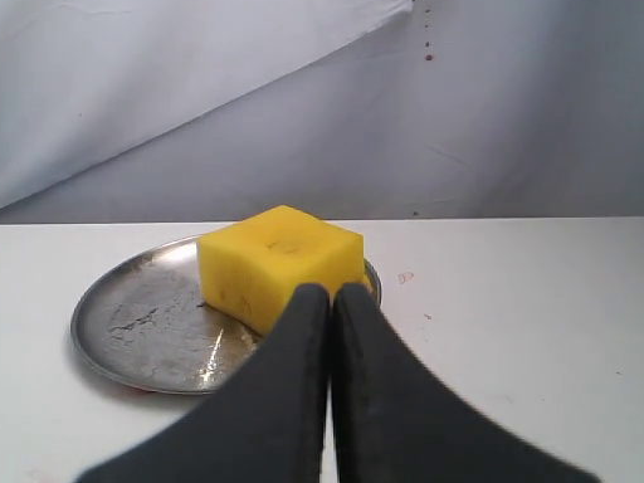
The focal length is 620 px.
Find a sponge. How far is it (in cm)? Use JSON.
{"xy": [254, 262], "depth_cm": 50.1}
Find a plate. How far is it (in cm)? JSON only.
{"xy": [145, 331], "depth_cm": 52.1}
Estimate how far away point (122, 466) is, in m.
0.060
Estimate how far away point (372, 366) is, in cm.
8.8
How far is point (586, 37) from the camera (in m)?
0.889
